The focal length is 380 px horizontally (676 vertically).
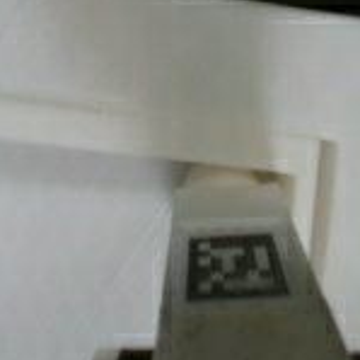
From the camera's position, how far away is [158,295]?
0.472ft

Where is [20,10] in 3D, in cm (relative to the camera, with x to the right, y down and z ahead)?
(-4.1, -2.5, 10.4)

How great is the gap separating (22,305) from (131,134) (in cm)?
6.6

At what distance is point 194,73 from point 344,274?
5.9 centimetres

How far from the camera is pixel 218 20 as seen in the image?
0.10m

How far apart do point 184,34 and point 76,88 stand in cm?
3.1

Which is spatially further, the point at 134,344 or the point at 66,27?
the point at 134,344

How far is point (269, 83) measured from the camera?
0.348 ft

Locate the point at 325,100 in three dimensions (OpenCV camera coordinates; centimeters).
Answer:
(4.2, -1.3, 10.7)

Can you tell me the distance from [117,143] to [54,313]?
57 mm

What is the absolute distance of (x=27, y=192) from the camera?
0.14 meters

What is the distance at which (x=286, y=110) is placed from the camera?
107mm

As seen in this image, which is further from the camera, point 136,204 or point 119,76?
point 136,204

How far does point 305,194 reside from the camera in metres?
0.11

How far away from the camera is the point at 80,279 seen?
144 mm

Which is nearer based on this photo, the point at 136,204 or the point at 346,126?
the point at 346,126

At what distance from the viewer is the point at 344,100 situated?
107 millimetres
